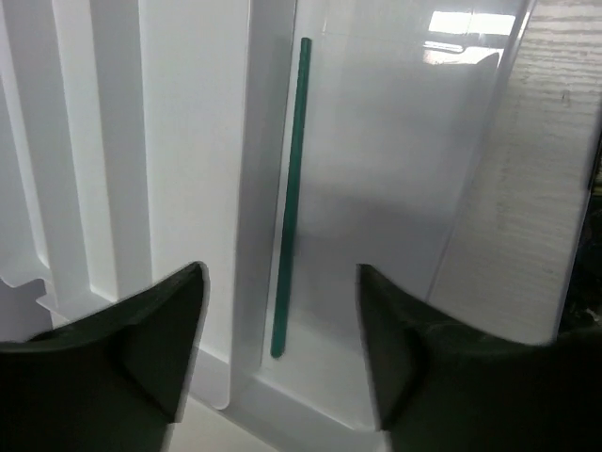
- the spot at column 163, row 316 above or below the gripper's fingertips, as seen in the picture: Below.
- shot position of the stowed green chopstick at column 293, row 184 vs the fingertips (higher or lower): Higher.
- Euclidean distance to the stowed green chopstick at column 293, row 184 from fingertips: 0.066 metres.
